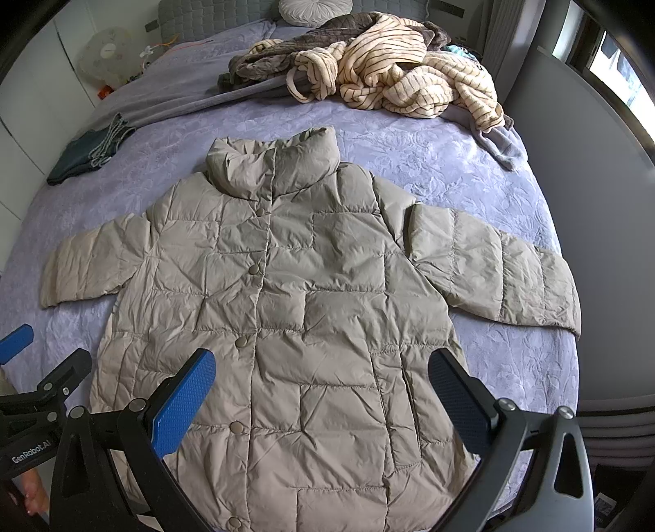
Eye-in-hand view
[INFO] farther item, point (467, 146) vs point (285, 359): point (467, 146)
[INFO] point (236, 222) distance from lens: 38 cm
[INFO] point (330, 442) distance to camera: 23 cm
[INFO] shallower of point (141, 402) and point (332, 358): point (141, 402)
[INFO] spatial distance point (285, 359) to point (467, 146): 59 cm
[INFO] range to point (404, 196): 38 cm
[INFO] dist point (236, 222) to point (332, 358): 26 cm
